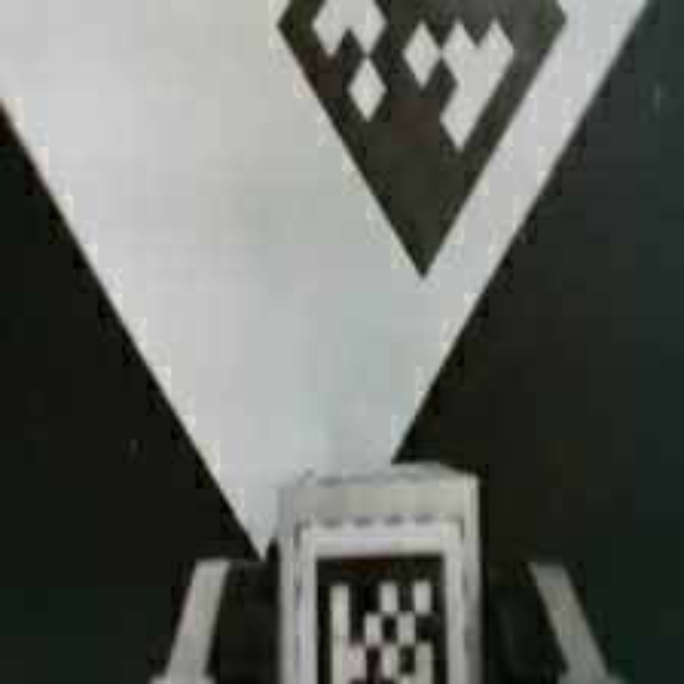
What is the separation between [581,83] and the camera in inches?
4.40

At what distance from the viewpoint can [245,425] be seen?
0.112 metres

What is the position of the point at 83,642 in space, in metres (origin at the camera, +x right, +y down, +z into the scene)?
(-0.061, 0.040, 0.112)

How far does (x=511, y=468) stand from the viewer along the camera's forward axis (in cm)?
11.1

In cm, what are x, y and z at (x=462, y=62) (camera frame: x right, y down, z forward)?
(2.7, -3.6, 11.2)

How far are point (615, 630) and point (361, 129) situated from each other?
86 millimetres

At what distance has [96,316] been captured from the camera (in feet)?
0.371

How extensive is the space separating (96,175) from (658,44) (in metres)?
0.132

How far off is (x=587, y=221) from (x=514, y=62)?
0.087 ft

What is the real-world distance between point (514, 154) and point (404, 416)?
0.140 feet

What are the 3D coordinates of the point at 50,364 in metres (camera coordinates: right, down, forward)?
(-0.069, 0.004, 0.113)

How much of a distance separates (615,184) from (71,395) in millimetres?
129

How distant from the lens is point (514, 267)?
11.1cm

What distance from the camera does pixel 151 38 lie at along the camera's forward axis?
0.114 metres

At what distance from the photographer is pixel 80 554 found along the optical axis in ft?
0.368

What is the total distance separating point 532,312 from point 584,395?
0.016 m

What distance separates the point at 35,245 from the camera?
0.372 feet

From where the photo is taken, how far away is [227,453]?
0.367 ft
